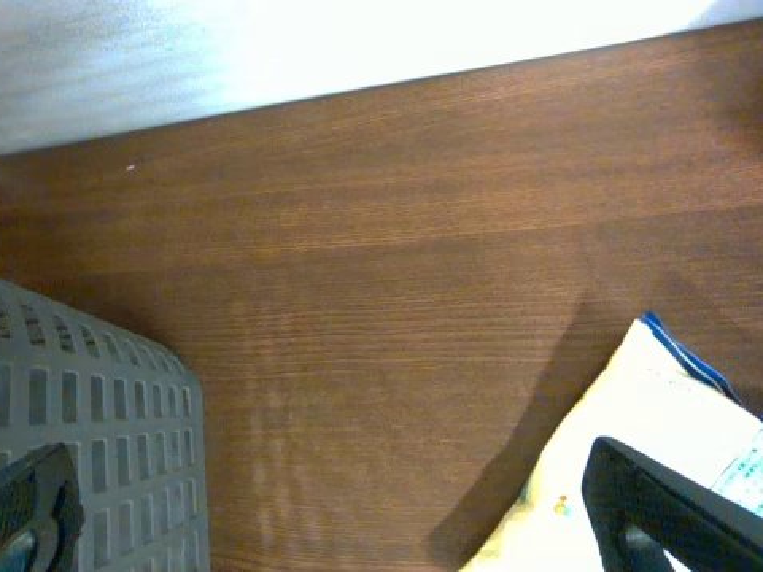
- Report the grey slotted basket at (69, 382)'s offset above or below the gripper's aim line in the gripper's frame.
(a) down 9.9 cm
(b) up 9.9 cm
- (a)
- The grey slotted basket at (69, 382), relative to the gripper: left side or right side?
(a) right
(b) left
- (b)
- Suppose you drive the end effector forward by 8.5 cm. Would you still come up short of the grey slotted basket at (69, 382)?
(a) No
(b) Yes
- (b)
